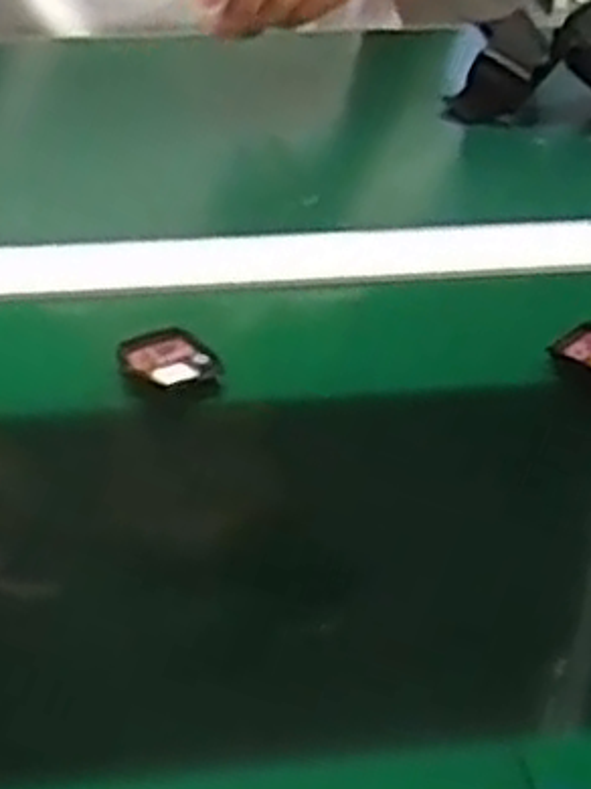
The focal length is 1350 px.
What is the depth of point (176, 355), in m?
0.601
